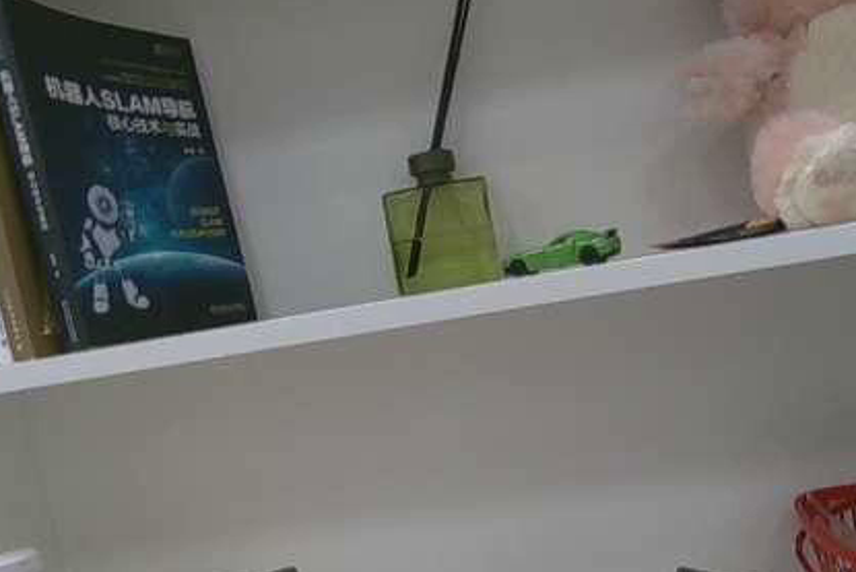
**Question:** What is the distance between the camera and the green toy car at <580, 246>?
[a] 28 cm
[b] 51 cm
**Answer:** [b]

